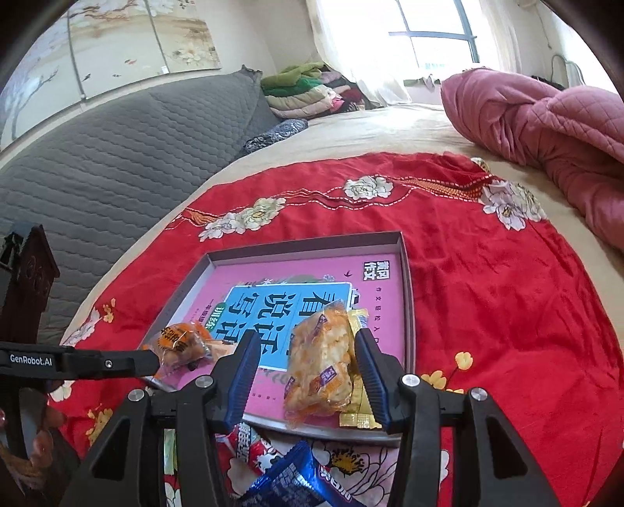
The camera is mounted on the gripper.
> Does the red-and-white pack at pixel (249, 444) or pixel (436, 380) sit farther from the camera?
pixel (436, 380)
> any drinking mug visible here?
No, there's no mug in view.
> what is distance between pixel (373, 295) and the red-and-white pack at pixel (249, 444)
0.18 metres
> How far apart are the gold wrapper at pixel (358, 413) and the cracker pack at pixel (323, 366) in real space, point to point?
0.04 metres
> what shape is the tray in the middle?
It's rectangular.
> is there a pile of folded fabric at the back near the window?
Yes, there's a stack of folded fabric back there.
